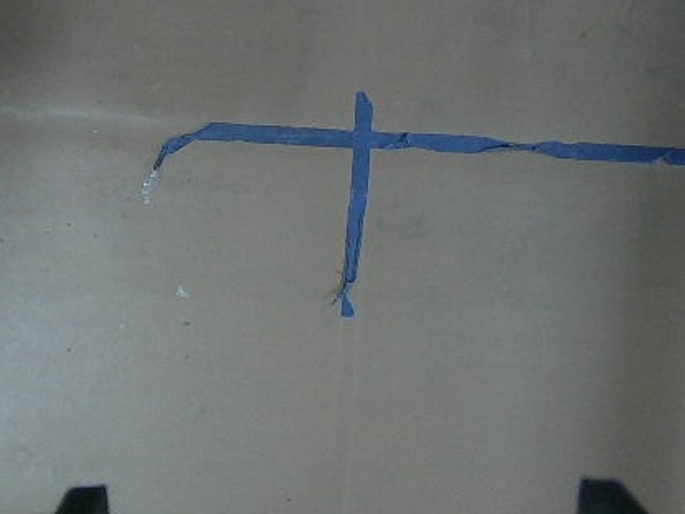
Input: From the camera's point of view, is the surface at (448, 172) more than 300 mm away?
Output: yes
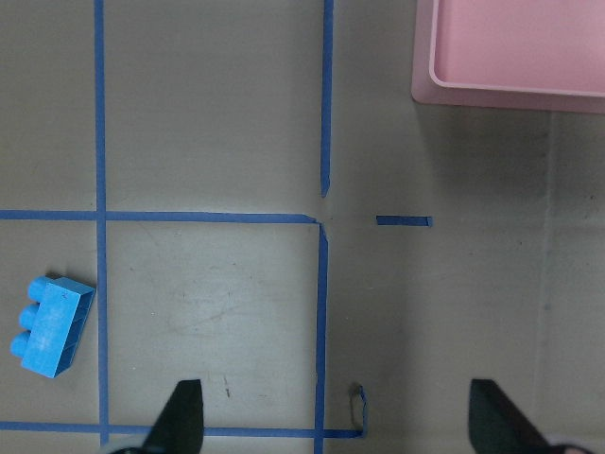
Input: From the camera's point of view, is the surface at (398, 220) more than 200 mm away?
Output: yes
